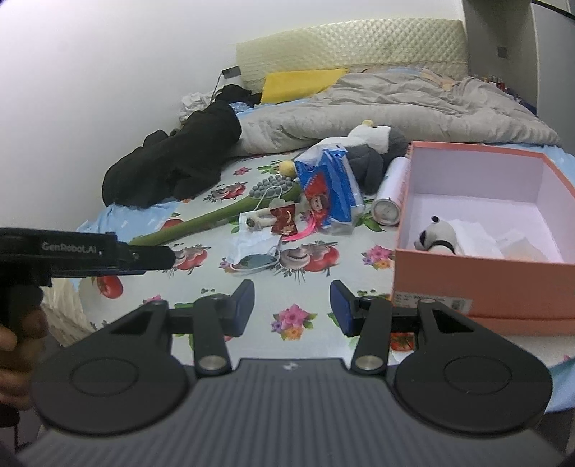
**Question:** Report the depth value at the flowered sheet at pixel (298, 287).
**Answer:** Depth: 15.4 in.

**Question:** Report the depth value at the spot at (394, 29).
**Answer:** Depth: 58.2 in.

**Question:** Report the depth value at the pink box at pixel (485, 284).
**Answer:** Depth: 8.3 in.

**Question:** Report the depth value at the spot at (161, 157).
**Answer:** Depth: 28.8 in.

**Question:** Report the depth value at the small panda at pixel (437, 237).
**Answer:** Depth: 13.0 in.

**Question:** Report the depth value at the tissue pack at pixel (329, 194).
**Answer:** Depth: 19.2 in.

